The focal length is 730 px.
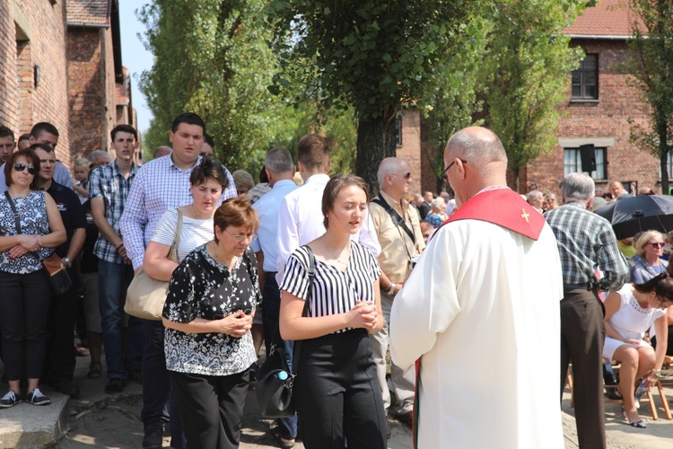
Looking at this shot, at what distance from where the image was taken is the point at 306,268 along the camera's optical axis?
12.8ft

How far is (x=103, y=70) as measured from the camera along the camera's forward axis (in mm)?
20484

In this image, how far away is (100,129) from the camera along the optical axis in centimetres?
2020

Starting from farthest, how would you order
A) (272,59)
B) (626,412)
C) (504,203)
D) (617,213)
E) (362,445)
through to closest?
(272,59) → (617,213) → (626,412) → (362,445) → (504,203)

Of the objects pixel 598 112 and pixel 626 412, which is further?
pixel 598 112

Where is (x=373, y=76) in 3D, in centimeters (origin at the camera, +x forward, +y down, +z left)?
(775, -156, -39)

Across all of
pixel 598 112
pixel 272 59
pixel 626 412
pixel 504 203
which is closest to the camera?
pixel 504 203

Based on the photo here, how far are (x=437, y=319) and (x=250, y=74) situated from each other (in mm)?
17257

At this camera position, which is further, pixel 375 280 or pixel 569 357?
pixel 569 357

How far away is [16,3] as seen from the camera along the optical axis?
1017 cm

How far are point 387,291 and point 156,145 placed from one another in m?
33.4

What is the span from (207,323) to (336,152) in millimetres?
28763

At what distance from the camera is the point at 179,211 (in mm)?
4801

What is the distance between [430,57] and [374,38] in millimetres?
734

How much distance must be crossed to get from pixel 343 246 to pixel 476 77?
23681 millimetres

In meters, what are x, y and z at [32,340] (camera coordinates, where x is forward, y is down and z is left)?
(5.66, 0.90, 2.35)

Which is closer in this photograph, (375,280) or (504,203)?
(504,203)

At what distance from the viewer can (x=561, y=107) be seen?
31.6 meters

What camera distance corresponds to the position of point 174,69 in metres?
20.5

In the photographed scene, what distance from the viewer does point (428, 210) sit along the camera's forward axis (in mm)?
20172

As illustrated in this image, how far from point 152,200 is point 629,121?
22.4 m

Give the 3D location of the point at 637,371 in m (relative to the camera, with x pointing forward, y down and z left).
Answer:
(7.72, 1.55, -3.18)

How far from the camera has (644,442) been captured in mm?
6949
